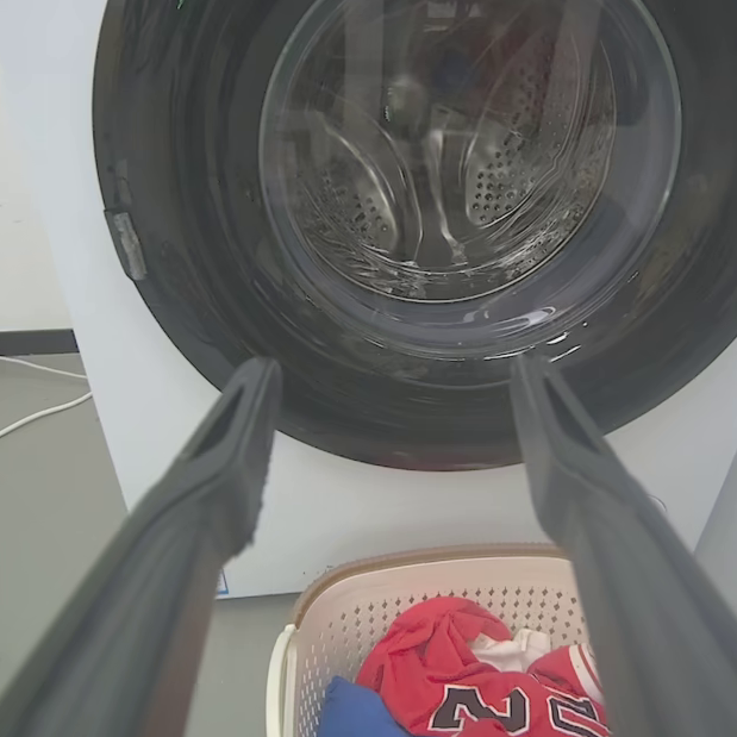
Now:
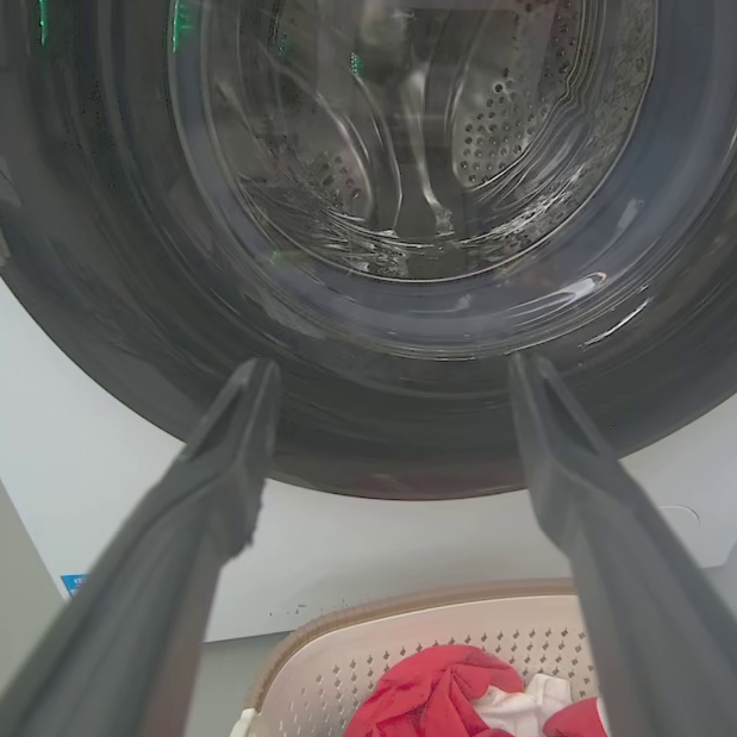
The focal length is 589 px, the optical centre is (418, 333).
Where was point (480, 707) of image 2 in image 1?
[473, 649]
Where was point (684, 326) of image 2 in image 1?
[633, 337]
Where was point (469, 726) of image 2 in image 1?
[463, 658]
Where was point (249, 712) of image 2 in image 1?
[290, 627]
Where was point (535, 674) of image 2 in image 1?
[521, 628]
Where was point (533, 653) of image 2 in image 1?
[520, 609]
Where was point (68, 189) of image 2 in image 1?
[188, 228]
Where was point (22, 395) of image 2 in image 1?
[132, 376]
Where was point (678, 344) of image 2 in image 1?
[629, 351]
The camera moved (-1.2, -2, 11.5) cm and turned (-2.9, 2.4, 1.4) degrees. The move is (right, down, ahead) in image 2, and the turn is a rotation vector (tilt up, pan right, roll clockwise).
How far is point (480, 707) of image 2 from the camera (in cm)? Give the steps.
Match in image 1: (473, 649)
Lens distortion: small
With the camera's turn undone = (473, 649) rotated by (2.9, -2.4, -1.4) degrees = (454, 610)
Shift in y = 610 - 707 = -97 px
Pixels from centre = 610 - 333 = 277 px
Depth = (focal length * move down - pixels from centre * move ahead) / shift = (589 * (-2) - 277 * 11.5) / (-97) = (-1178 - 3185.5) / (-97) = -4363.5 / (-97) = 45.0 cm
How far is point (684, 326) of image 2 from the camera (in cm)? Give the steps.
Match in image 1: (633, 337)
Lens distortion: small
With the camera's turn undone = (633, 337) rotated by (2.9, -2.4, -1.4) degrees = (605, 302)
Shift in x = 605 - 684 = -79 px
Pixels from centre = 605 - 418 = 187 px
Depth = (focal length * move right - pixels from centre * move ahead) / shift = (589 * (-1.2) - 187 * 11.5) / (-79) = (-706.8 - 2150.5) / (-79) = -2857.3 / (-79) = 36.2 cm
